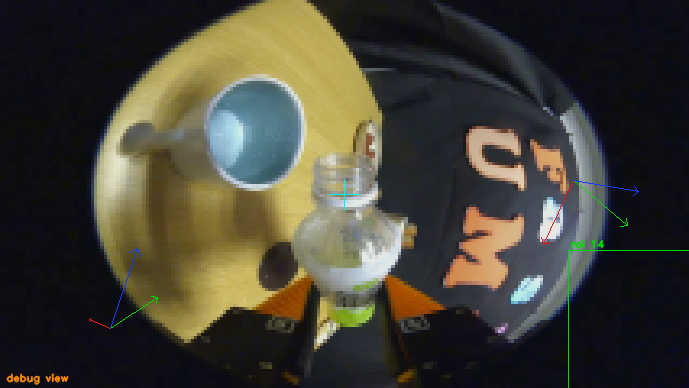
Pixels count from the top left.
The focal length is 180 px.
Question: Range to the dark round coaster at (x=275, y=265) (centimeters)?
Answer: 22.1cm

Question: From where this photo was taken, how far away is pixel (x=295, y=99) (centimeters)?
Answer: 8.4cm

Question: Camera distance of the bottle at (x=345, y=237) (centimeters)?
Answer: 7.8cm

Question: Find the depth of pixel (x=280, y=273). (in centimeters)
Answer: 23.2cm

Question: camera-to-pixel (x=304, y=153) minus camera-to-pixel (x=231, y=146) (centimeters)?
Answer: 11.8cm

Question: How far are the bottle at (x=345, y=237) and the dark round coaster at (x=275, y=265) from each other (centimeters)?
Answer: 19.7cm

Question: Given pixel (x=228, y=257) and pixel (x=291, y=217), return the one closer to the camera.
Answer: Pixel (x=228, y=257)

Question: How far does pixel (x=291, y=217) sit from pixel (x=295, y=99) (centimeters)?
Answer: 18.9cm

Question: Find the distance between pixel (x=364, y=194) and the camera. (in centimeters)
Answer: 7.3cm

